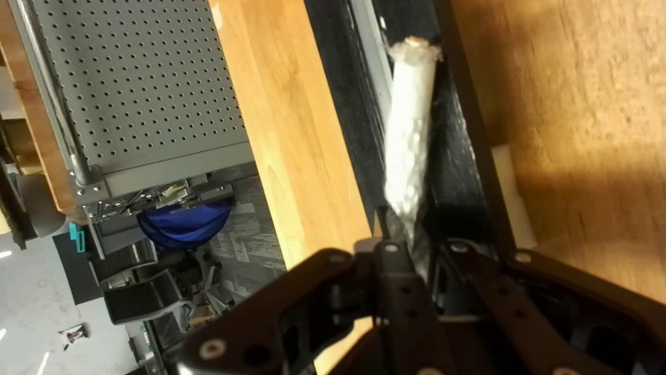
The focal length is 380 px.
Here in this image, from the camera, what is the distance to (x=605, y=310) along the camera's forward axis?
0.323ft

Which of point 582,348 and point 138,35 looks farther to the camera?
point 138,35

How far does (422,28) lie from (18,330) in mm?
5254

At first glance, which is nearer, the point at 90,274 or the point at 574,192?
the point at 574,192

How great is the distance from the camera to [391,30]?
0.158 metres

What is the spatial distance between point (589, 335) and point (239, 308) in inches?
3.67

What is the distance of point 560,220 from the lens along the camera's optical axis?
17.7 cm

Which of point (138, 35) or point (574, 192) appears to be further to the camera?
point (138, 35)

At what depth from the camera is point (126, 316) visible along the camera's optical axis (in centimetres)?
329.5

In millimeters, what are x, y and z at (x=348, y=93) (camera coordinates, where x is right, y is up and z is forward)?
(7, 47, 187)

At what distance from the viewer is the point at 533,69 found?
16.8 cm

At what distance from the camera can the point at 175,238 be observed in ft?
8.629

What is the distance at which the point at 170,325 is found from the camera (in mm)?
4499

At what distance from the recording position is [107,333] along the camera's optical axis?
173.19 inches

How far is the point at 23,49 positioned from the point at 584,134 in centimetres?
99.2

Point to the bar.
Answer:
(461,171)

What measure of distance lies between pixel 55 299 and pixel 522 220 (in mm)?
5158

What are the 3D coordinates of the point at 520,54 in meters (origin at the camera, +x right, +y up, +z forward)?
(0.083, 0.060, 0.171)
